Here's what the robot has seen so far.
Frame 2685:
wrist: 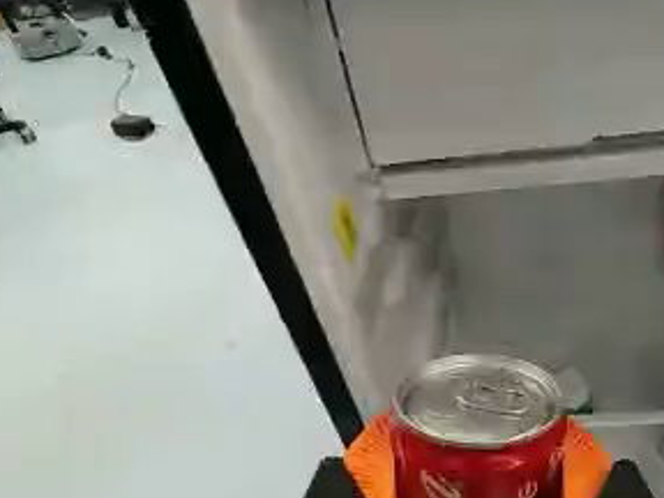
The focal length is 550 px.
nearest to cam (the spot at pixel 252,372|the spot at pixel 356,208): The spot at pixel 356,208.
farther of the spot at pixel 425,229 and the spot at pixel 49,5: The spot at pixel 49,5.
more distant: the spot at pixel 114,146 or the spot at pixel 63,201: The spot at pixel 114,146.
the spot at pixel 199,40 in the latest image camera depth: 9 inches.
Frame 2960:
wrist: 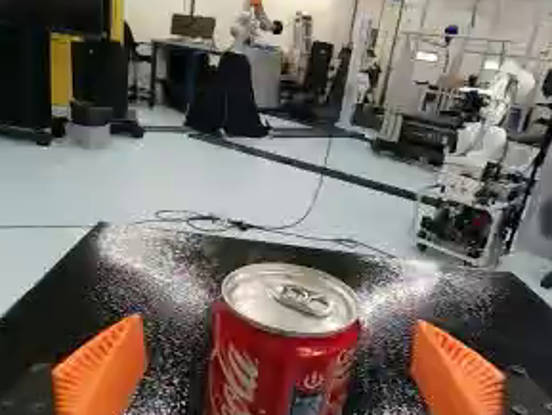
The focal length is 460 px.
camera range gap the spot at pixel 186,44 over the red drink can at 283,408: 244 inches.
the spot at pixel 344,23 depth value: 302 inches.
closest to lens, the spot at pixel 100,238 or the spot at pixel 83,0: The spot at pixel 100,238.
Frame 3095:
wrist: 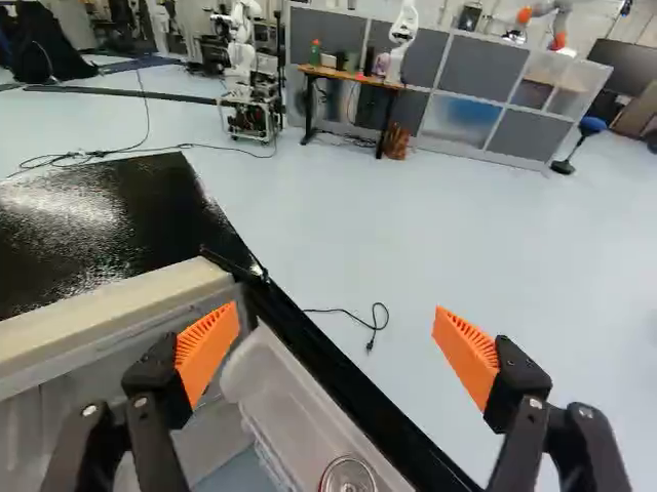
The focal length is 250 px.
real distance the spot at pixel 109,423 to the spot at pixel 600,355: 75 inches.
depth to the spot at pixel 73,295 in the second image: 14 inches.
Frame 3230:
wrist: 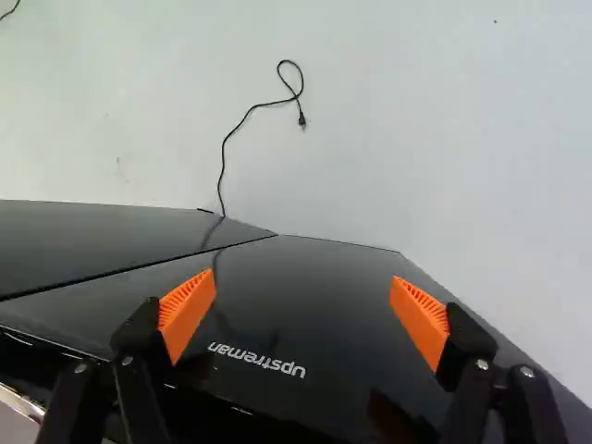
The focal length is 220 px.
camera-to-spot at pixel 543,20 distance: 27 inches.
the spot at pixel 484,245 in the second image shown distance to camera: 106 inches.
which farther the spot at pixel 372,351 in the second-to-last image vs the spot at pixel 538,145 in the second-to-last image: The spot at pixel 538,145 in the second-to-last image.
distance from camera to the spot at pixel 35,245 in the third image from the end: 86 inches.
